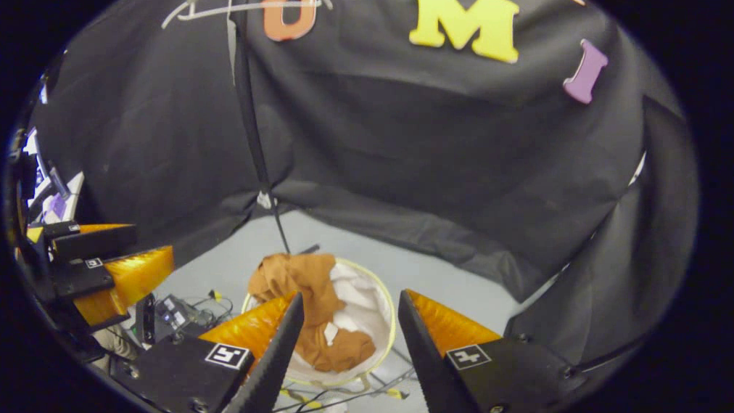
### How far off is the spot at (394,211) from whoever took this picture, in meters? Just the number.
1.156

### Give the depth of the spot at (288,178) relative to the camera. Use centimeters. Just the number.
138.7

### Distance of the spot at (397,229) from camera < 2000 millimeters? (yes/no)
yes

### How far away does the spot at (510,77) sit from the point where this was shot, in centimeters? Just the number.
51.0

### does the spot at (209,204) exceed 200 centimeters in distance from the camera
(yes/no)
no

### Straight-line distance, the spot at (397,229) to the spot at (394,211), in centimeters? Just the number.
10.1

